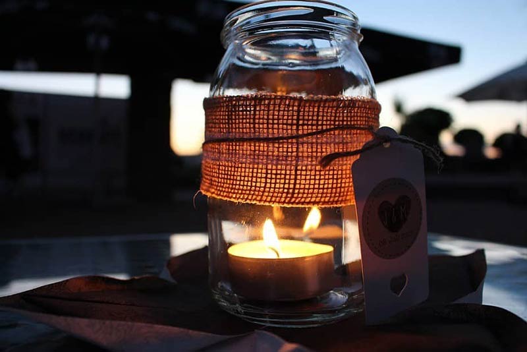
Q1. Could a parallel gripper set to 7 cm close around the orange burlap wrap?
A1. yes

Q2. Jaw opening for the paper gift tag (cm)?
A2. ~2.4 cm

Q3. What does the candle flame near <271, 237> measure across (cm)?
A3. ~0.5 cm

Q4. How wide is the tea light candle, for grasping purposes (cm)?
A4. ~3.8 cm

